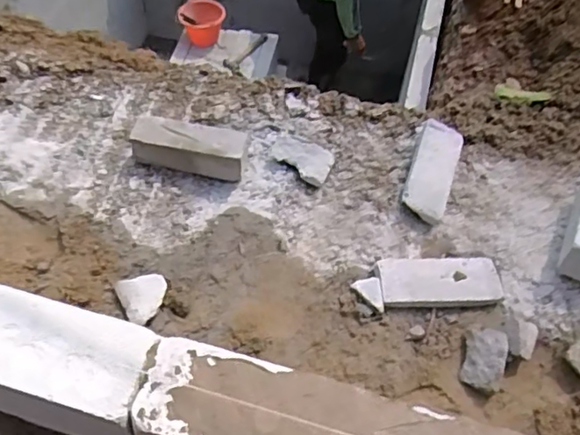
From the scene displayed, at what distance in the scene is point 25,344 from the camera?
1.861 feet

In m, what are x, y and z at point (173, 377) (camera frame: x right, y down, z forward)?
(-0.114, 0.156, 0.558)

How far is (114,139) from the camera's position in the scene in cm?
99.6

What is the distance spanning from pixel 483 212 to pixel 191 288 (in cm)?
49.7

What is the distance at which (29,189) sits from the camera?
0.934 meters

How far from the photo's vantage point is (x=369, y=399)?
551mm

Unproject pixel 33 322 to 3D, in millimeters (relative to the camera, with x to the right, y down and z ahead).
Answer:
(-263, 107, 582)

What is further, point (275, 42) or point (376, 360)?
point (275, 42)

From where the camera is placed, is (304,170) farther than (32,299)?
Yes

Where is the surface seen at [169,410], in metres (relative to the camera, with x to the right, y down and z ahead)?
(-0.114, 0.184, 0.542)

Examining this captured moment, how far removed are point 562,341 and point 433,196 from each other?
283 millimetres

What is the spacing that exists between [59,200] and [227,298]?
323 mm

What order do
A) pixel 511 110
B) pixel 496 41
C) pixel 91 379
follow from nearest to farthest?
1. pixel 91 379
2. pixel 511 110
3. pixel 496 41

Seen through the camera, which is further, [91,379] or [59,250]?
[59,250]

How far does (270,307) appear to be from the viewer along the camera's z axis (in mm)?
842

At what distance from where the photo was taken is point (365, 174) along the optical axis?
982 mm

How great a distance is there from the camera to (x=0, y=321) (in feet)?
1.899

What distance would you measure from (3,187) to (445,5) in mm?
1473

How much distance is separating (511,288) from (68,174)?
0.738 metres

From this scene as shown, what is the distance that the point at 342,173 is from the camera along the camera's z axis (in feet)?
3.220

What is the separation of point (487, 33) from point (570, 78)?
32.4 centimetres

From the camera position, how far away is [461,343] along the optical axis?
840 mm

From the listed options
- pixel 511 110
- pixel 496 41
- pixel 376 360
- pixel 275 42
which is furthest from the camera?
pixel 275 42
